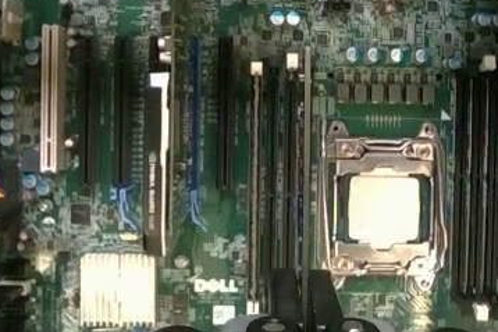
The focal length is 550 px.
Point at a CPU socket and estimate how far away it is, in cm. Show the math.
Position in the image: (386, 199)
Edge pixels: (386, 139), (386, 274)
Size in pixels = 274 - 139 = 135 px
Physical size ≈ 8.2 cm
Distance = focal length * physical size / size in pixels = 550 * 8.2 / 135 = 33.4 cm
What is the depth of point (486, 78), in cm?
32.9
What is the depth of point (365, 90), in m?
0.326
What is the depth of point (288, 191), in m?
0.330
